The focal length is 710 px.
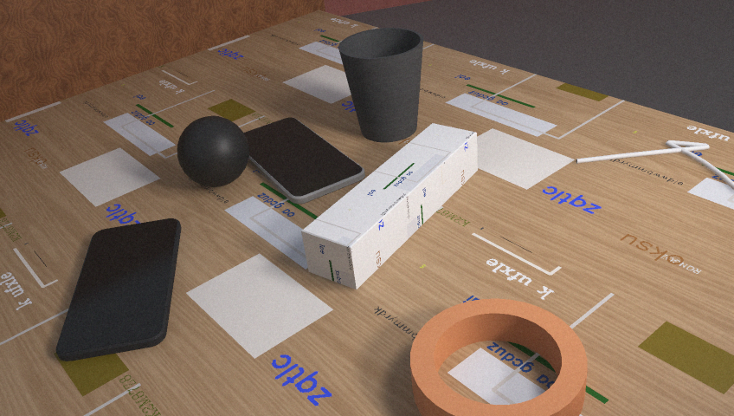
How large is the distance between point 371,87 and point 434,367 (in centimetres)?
33.4

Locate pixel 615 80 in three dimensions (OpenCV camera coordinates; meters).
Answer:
(0.910, -0.467, 2.605)

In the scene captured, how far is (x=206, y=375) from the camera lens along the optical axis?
0.474 meters

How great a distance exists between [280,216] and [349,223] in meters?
0.112

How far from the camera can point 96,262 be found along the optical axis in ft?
1.916

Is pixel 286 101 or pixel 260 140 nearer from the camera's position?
pixel 260 140

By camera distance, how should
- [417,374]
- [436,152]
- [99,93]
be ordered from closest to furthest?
[417,374] → [436,152] → [99,93]

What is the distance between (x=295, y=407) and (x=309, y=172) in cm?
27.8

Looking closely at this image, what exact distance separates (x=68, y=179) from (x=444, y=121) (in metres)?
0.391

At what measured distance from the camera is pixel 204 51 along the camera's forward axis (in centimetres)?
100.7

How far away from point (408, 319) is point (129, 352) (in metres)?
0.197

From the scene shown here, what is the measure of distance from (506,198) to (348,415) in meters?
0.261

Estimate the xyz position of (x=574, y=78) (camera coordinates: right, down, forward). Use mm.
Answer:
(772, -482, 2655)

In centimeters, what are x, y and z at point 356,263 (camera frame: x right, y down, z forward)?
(-0.8, 4.1, 52.2)

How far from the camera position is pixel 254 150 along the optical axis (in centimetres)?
72.1

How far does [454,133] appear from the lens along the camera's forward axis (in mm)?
637

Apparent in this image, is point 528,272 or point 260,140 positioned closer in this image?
point 528,272

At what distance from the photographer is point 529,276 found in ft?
1.722

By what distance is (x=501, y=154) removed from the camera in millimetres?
679

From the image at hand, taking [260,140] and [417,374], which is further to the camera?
[260,140]

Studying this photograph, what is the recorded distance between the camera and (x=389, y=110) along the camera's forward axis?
27.49 inches

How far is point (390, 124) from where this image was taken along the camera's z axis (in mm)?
709

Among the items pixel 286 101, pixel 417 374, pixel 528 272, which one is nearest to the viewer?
pixel 417 374
